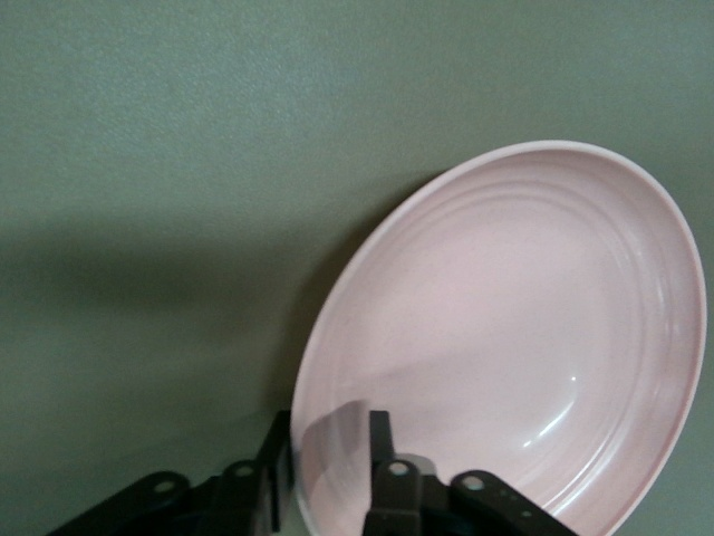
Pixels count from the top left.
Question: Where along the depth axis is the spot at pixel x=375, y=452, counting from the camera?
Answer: 5.1 in

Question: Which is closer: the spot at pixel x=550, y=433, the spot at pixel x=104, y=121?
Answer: the spot at pixel x=104, y=121

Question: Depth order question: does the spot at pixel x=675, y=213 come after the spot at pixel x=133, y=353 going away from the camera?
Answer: yes

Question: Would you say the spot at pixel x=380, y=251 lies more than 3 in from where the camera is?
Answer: yes

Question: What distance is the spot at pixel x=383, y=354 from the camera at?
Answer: 6.4 in

